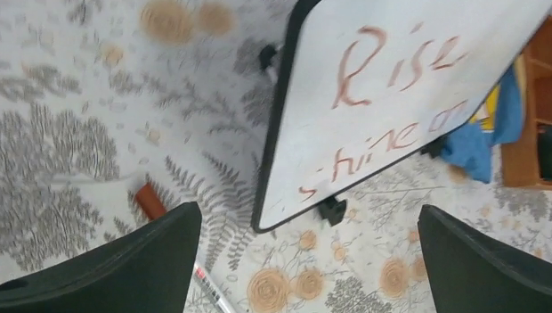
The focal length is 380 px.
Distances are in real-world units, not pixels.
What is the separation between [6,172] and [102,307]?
0.22m

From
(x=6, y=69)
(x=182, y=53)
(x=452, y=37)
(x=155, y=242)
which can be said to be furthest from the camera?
(x=182, y=53)

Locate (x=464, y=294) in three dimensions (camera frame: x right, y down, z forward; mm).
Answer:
(51, 38, 98)

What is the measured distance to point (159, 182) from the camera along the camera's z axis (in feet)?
0.99

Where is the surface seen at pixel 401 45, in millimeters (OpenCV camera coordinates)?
(72, -64, 215)

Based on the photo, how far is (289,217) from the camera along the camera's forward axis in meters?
0.32

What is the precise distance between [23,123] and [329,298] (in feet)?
0.91

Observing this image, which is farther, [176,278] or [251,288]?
[251,288]

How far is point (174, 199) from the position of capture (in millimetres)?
304

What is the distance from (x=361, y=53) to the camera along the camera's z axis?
0.20 meters

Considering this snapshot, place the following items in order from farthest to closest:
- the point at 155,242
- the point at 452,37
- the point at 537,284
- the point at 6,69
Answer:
the point at 6,69, the point at 452,37, the point at 155,242, the point at 537,284

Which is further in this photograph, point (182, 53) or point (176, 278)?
point (182, 53)

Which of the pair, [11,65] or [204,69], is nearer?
[11,65]

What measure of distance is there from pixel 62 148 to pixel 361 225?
0.867 ft

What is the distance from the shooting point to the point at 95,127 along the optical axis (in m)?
0.29

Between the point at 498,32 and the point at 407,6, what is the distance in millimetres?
144

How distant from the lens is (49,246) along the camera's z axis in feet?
0.87

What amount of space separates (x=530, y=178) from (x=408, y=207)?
195mm

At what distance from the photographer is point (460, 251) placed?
0.10 metres

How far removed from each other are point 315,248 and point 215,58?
19.1 centimetres

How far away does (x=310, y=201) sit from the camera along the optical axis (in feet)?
1.05

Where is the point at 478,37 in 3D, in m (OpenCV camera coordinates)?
(0.151, -0.088, 0.270)

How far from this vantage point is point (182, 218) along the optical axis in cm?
13.0
